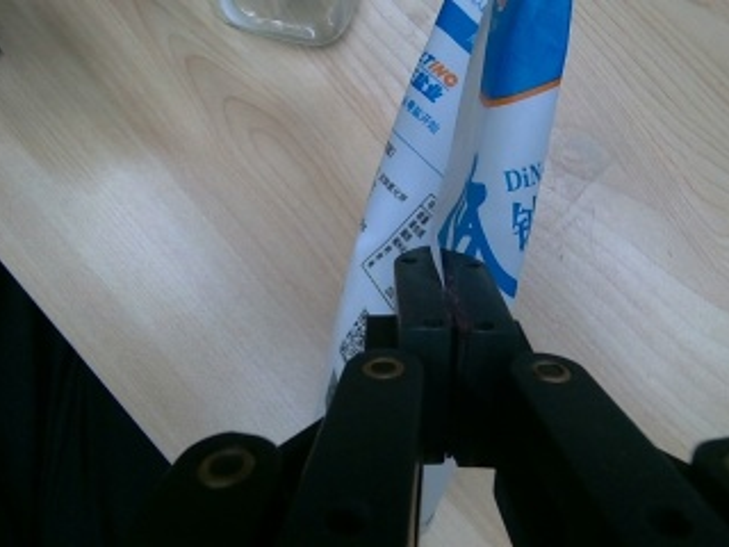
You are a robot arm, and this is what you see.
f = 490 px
Is point <420, 272> set back farther from the camera than point <126, 461>?
A) Yes B) No
B
What's the distance to point <26, 46> from the camera position?
A) 5.9 cm B) 26.2 cm C) 12.5 cm
B
Need depth of point <96, 96> from the camera.
A) 37.4 cm B) 26.0 cm C) 18.0 cm
B
